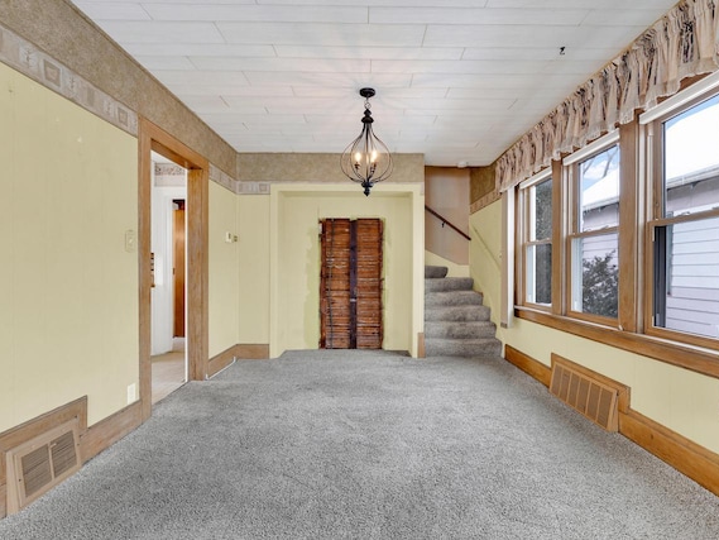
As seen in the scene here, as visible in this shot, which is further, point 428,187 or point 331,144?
point 428,187

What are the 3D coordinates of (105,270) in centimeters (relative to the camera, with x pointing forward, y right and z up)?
(236, -158, 0)

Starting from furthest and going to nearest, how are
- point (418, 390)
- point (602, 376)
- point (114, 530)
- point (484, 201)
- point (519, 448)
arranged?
1. point (484, 201)
2. point (418, 390)
3. point (602, 376)
4. point (519, 448)
5. point (114, 530)

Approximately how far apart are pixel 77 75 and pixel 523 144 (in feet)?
12.7

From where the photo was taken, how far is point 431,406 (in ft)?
10.1

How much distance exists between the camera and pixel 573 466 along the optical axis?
212 cm

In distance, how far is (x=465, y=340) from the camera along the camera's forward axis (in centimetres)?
485

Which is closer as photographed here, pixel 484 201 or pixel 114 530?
pixel 114 530

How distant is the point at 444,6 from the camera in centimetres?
207

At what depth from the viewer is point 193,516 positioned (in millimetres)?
1709

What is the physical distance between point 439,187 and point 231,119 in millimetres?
3459

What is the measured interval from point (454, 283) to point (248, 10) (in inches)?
172

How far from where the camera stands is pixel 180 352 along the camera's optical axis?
527cm

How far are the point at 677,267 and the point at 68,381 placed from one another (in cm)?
360

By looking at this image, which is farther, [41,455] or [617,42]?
[617,42]

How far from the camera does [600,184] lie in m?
3.09

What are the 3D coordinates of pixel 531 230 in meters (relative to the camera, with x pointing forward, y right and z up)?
(4.40, 2.02, 0.46)

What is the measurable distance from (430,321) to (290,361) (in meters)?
1.89

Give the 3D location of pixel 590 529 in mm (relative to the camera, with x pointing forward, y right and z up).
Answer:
(1608, 996, -1115)

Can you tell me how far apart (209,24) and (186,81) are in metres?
0.84

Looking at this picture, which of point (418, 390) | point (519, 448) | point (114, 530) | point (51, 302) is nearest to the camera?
point (114, 530)

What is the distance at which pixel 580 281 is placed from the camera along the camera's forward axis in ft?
11.1

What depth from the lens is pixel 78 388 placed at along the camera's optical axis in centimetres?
216
